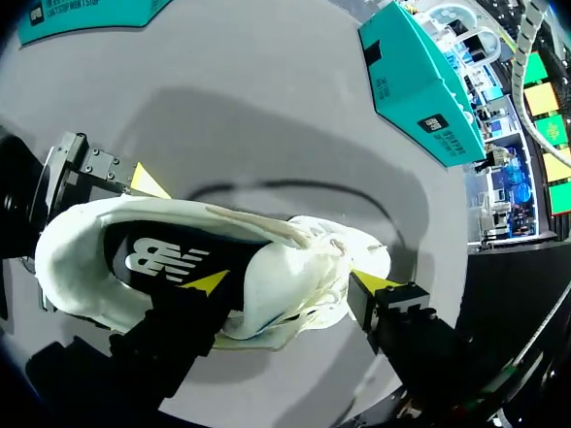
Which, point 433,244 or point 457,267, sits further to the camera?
point 457,267

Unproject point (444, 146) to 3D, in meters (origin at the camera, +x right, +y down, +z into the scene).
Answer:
(0.372, -0.152, 0.356)

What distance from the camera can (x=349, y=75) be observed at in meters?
0.288

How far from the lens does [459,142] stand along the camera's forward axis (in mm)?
317

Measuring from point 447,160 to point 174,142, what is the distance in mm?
608

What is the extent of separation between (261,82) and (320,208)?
169 mm

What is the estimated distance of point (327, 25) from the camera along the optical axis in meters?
0.288

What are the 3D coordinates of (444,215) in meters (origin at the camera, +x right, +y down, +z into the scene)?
(0.414, 0.013, 0.422)

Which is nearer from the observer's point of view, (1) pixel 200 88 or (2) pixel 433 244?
(1) pixel 200 88

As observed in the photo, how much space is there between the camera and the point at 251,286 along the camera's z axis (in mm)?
101

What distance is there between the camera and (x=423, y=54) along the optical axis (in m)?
0.197

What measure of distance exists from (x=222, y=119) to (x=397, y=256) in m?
0.322

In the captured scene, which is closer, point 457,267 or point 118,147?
point 118,147

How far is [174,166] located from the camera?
0.164 meters

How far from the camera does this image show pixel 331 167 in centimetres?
24.6

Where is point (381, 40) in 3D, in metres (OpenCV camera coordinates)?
(0.199, -0.356, 0.277)

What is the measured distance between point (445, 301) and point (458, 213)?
29.1 cm

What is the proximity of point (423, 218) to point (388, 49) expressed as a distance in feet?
1.148

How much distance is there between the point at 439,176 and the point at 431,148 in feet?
0.295

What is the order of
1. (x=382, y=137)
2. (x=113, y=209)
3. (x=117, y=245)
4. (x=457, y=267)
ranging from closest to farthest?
(x=113, y=209) → (x=117, y=245) → (x=382, y=137) → (x=457, y=267)

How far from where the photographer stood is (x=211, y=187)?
0.590ft

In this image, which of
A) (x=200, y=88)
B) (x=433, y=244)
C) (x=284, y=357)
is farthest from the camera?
(x=433, y=244)

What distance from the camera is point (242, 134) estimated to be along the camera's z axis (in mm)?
196
